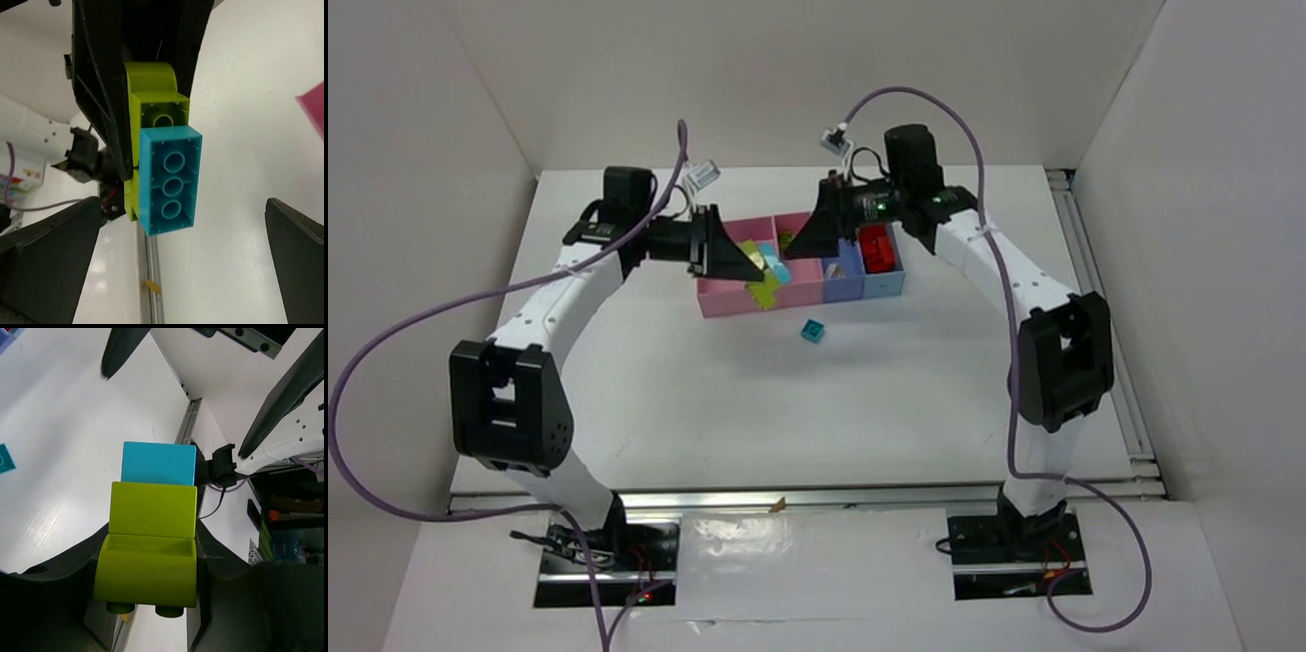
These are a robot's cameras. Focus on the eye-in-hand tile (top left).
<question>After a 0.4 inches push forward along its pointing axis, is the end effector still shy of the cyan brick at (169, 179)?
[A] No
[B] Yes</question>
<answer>[B] Yes</answer>
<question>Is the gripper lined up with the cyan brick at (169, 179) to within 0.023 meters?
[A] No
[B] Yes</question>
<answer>[B] Yes</answer>
